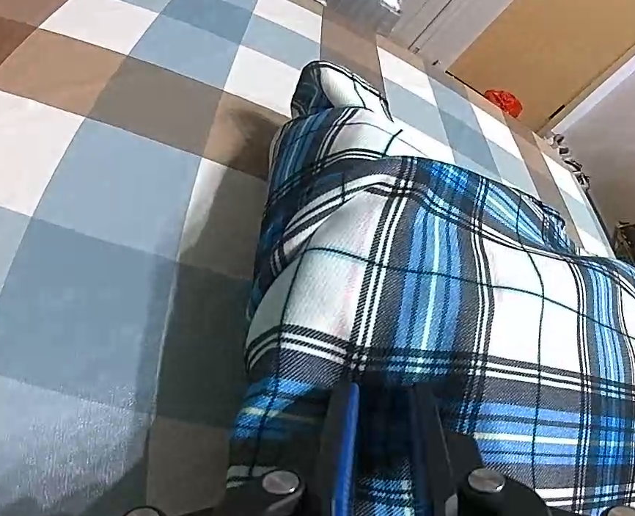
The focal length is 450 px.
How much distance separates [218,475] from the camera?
0.471 feet

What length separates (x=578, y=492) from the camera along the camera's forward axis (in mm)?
125

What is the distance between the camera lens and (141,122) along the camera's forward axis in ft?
0.699

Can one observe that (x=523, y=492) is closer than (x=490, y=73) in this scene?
Yes

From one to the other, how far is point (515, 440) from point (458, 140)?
30.3 cm

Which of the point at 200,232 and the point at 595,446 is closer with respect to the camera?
the point at 595,446

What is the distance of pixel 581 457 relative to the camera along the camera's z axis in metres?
0.130

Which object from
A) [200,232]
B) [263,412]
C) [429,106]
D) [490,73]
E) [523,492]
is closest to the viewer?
[523,492]

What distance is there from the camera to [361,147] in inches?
6.34

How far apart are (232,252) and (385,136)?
0.083 meters

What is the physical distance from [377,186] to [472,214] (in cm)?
3.7

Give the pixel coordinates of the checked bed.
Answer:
(15, 194)

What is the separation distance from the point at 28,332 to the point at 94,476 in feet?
0.179

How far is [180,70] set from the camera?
0.246m

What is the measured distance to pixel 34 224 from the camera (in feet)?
0.515

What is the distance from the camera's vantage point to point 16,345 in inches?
5.20

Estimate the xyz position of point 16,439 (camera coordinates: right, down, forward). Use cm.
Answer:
(-10.1, 5.6, 11.6)

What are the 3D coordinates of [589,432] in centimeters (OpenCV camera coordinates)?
(9.8, 6.4, 13.6)
